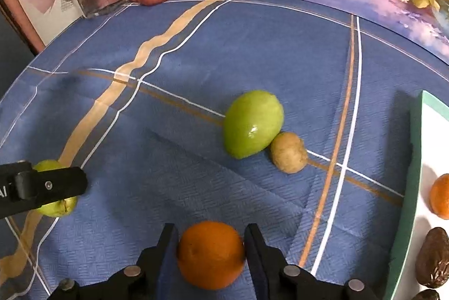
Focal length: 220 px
If this image were mirrored top-to-bottom, would the small brown round fruit @ (x=289, y=152) then be to the right or left of the round orange fruit @ (x=211, y=255)?
Answer:
right
After an up-down flip of the picture, where would the small brown round fruit @ (x=289, y=152) sit relative to the round orange fruit @ (x=211, y=255): right or left?
Answer:
right
If pixel rows were numbered from the bottom of the photo upward, which of the small brown round fruit @ (x=289, y=152) or the round orange fruit @ (x=211, y=255) would sit on a higher-numbered row?
Answer:
the small brown round fruit
